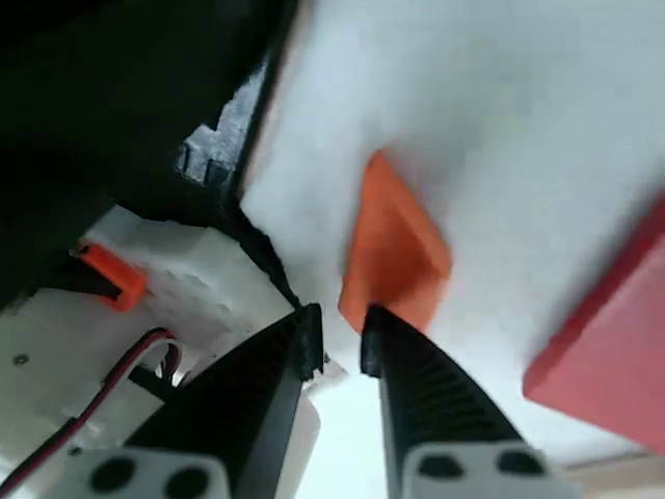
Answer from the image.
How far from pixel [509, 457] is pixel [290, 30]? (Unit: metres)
About 0.09m.
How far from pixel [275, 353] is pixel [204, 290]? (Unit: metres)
About 0.04m.
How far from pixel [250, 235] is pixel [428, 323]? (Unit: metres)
About 0.06m.
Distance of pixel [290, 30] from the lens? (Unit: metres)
Close to 0.09m.
